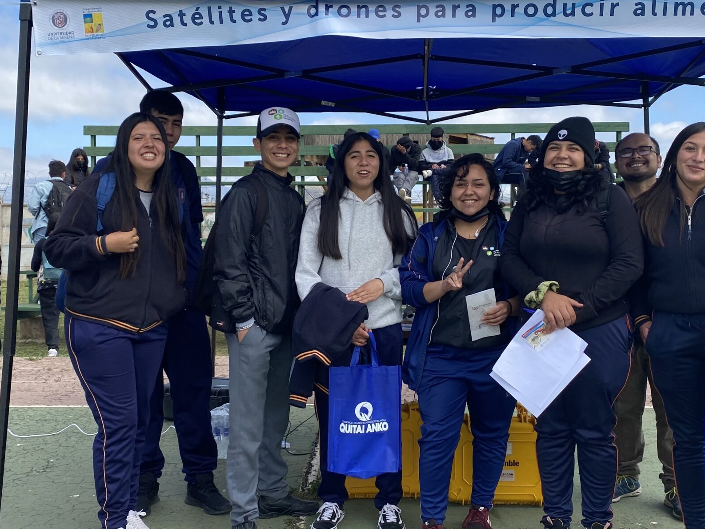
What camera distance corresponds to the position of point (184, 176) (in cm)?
372

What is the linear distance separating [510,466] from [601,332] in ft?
3.85

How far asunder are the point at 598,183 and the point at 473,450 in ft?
4.64

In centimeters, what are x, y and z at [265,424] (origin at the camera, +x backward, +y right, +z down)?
(-366, -44, 80)

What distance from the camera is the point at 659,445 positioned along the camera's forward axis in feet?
12.7

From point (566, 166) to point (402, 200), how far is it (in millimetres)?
804

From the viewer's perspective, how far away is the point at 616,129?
30.7 ft

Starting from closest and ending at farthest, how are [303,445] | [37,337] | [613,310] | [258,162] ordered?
[613,310] < [258,162] < [303,445] < [37,337]

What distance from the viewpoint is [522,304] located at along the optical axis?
126 inches

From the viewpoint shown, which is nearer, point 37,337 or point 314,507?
point 314,507

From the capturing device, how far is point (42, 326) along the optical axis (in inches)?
382

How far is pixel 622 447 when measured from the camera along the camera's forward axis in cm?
399

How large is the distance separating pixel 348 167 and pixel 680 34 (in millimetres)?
1508

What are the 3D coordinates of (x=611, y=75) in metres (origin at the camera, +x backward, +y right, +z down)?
(-4.63, 1.65, -1.21)

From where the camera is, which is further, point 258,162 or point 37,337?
point 37,337

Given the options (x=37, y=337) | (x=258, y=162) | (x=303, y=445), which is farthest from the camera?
(x=37, y=337)

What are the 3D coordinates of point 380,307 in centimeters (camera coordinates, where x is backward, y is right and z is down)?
(-347, 14, 21)

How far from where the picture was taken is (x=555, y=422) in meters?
3.16

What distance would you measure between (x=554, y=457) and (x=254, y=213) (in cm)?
174

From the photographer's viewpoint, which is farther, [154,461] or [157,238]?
[154,461]

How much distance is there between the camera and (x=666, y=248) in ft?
9.87

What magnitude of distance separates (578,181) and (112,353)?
7.06 ft

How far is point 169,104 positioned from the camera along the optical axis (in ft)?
12.2
